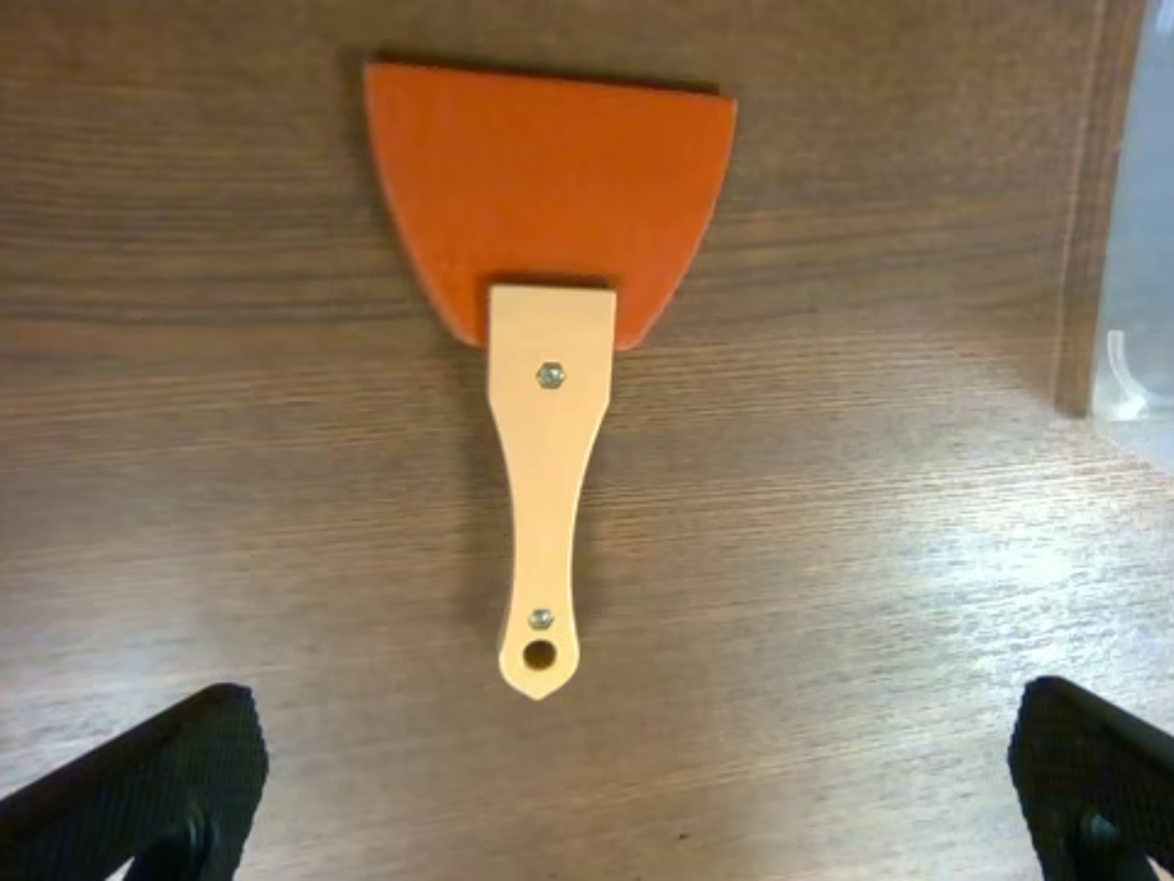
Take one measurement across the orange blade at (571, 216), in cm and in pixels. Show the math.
Real span ≈ 8.3 cm
Edges: (389, 199), (703, 230)
Span in the image = √((703 − 389)² + (230 − 199)²) = 316 px
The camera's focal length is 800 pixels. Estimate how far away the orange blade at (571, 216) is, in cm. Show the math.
Depth = focal length × real span / span in the image = 800 × 8.3 / 316 = 21.0 cm
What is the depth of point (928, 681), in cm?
29.7
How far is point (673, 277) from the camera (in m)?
0.221
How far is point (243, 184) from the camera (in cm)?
20.5
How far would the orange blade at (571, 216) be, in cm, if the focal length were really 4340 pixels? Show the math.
Depth = focal length × real span / span in the image = 4340 × 8.3 / 316 = 114.0 cm
